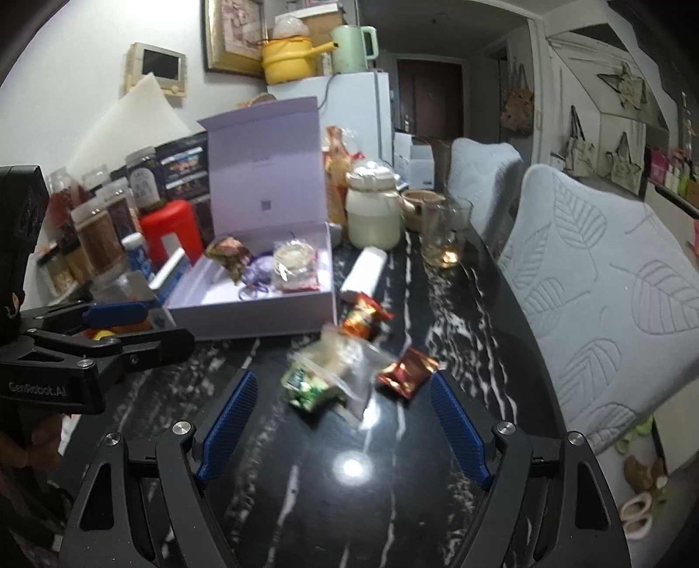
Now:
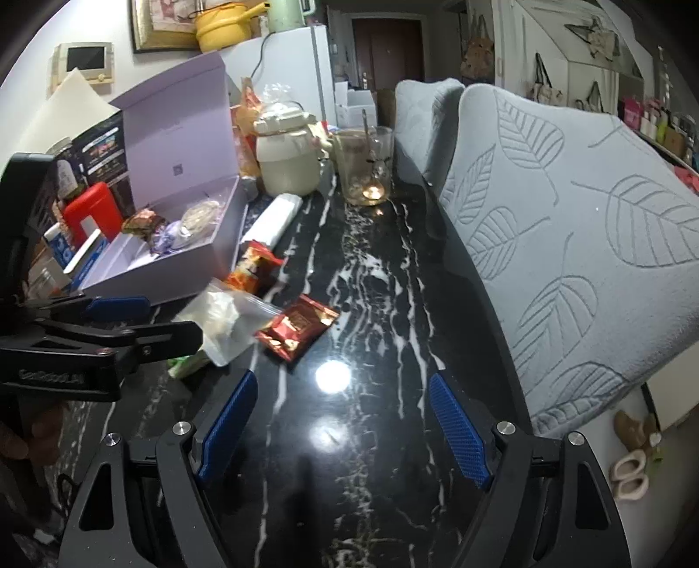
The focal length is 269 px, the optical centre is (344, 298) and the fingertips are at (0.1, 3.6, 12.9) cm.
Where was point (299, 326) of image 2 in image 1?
[413, 371]
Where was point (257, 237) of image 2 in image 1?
[359, 288]
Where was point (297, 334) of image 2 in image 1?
[413, 378]
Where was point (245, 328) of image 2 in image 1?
[369, 371]
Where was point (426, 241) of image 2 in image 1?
[494, 306]
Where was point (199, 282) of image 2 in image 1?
[307, 322]
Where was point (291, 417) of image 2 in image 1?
[410, 444]
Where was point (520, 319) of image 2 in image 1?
[563, 371]
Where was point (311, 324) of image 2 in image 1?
[421, 371]
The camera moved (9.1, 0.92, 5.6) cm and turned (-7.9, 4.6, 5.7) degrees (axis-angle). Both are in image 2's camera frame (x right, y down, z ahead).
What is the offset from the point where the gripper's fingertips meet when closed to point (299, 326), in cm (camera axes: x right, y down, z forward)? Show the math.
In image 1: (413, 371)
Lens distortion: small
With the camera's turn undone = (413, 371) rotated by (7.9, -4.6, -5.7) degrees = (394, 326)
Parallax in x = 394 − 299 = 95 px
Pixels from centre = 394 − 344 = 50 px
Depth = (focal length × move right − pixels from centre × move ahead) ÷ parallax = (269 × 9.1 − 50 × 5.6) ÷ 95 = (2447.9 − 280) ÷ 95 = 2167.9 ÷ 95 = 22.8 cm
Right of the camera = (x − centre x) × depth ÷ focal length = (299 − 344) × 22.8 ÷ 269 = -3.8 cm
Down from the camera = (y − centre y) × depth ÷ focal length = (326 − 298) × 22.8 ÷ 269 = 2.4 cm
From the fingertips = (right, down, depth) − fingertips = (-3.8, 2.4, 22.8) − (0.1, 3.6, 12.9) = (-3.9, -1.2, 9.9) cm
Between the fingers? no
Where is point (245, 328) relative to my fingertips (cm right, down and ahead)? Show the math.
In image 1: (369, 371)
Lens distortion: small
With the camera's turn undone = (369, 371) rotated by (7.9, -4.6, -5.7) degrees = (352, 330)
Parallax in x = 352 − 245 = 107 px
Pixels from centre = 352 − 344 = 8 px
Depth = (focal length × move right − pixels from centre × move ahead) ÷ parallax = (269 × 9.1 − 8 × 5.6) ÷ 107 = (2447.9 − 44.8) ÷ 107 = 2403.1 ÷ 107 = 22.5 cm
Right of the camera ≈ -8.7 cm
Down from the camera ≈ 2.7 cm
From the fingertips = (right, down, depth) − fingertips = (-8.7, 2.7, 22.5) − (0.1, 3.6, 12.9) = (-8.8, -0.9, 9.6) cm
Between the fingers? no
